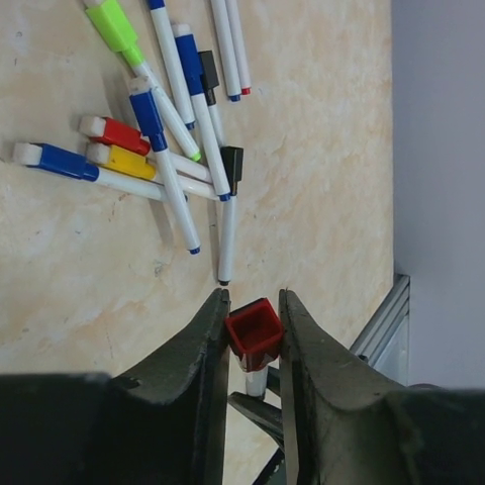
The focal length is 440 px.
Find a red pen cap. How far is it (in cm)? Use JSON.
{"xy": [254, 323], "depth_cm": 12.0}
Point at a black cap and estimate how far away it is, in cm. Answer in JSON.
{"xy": [229, 152], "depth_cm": 29.8}
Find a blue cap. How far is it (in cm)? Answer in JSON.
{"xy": [66, 164], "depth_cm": 20.7}
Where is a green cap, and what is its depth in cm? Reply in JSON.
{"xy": [119, 25], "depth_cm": 22.2}
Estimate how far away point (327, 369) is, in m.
0.08
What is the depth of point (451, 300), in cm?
74.7
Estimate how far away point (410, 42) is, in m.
0.60
